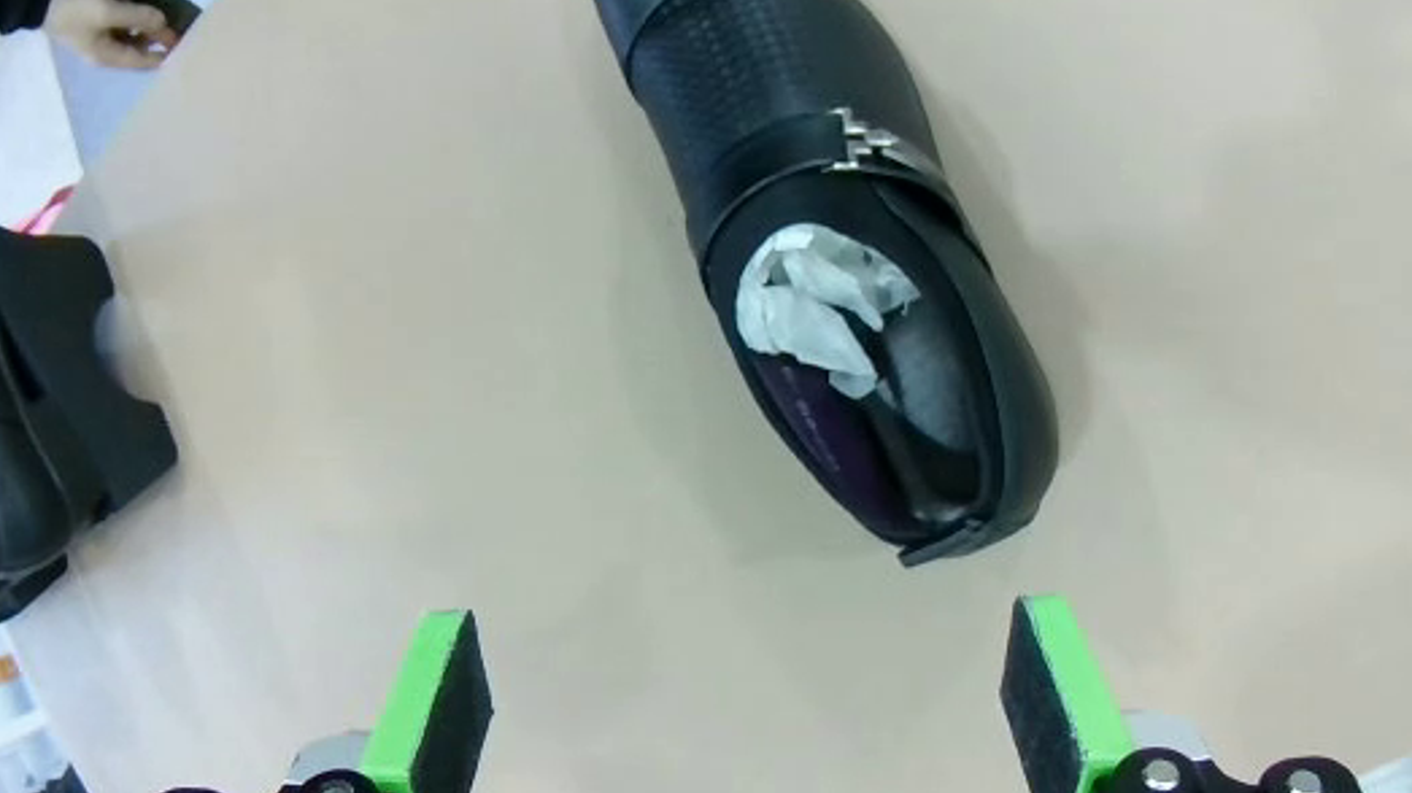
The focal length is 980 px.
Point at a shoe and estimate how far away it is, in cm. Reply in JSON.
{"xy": [867, 319], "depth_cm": 29.8}
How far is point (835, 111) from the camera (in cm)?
28.8
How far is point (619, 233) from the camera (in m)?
0.401
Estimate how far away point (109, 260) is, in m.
0.550
